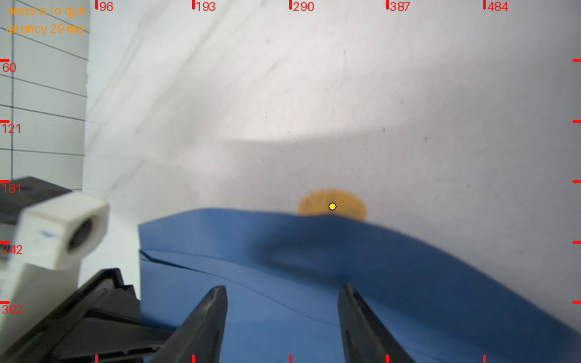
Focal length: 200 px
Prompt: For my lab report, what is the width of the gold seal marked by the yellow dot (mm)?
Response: 15

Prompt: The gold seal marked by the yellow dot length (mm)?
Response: 43

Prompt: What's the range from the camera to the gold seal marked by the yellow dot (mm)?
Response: 131

